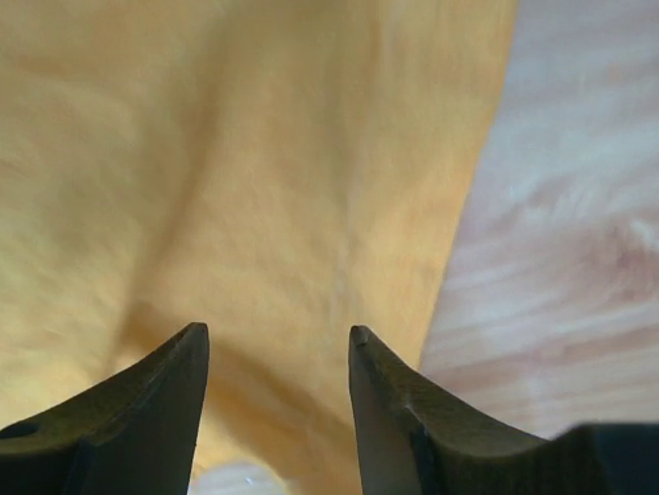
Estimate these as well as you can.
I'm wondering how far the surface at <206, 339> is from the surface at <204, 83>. Roughly 8.9 cm
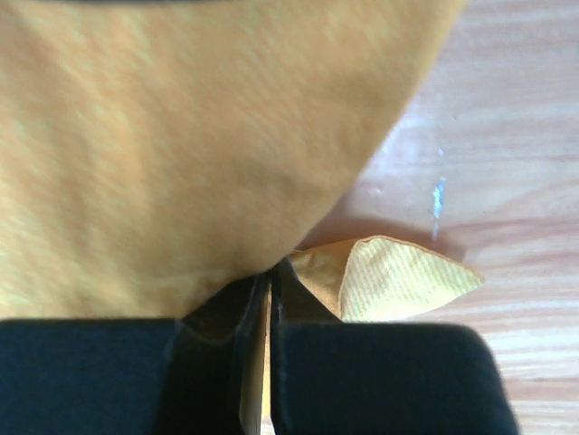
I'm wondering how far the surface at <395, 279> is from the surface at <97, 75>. Roughly 13.0 cm
